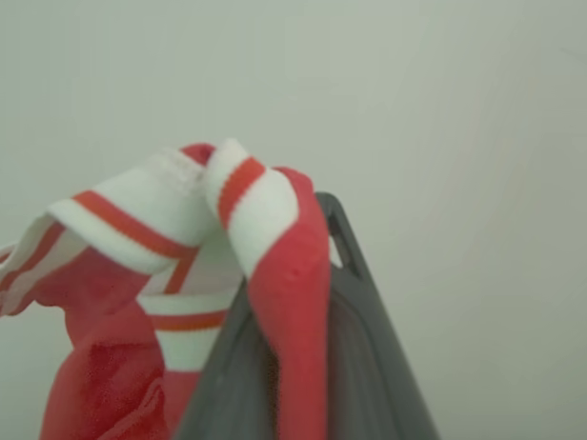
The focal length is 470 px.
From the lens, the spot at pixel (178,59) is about 16.7 in away.
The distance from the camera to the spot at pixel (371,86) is 19.1 in.
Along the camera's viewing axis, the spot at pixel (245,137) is 18.3 in out.
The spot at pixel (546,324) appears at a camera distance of 26.6 in.
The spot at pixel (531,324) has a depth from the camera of 26.2 in.
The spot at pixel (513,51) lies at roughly 20.5 in from the camera.
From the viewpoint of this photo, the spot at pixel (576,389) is 29.2 in away.
